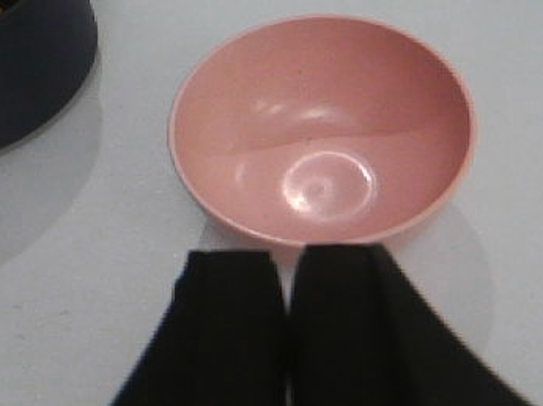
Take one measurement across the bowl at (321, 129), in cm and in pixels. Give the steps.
Actual size ≈ 13.8 cm
Edge pixels: (168, 133), (474, 125)
Apparent size = √((474 - 168)² + (133 - 125)²) = 306 px
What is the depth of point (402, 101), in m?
0.393
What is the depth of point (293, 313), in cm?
10.2
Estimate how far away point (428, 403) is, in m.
0.074
